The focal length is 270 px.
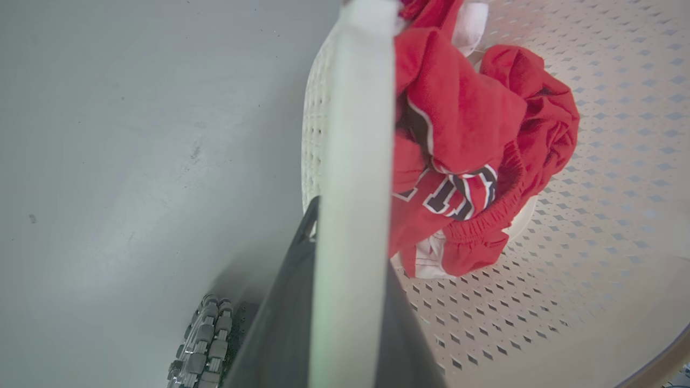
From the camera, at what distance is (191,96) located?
0.945ft

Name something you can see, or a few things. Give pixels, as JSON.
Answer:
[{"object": "white loop handle", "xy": [356, 134]}]
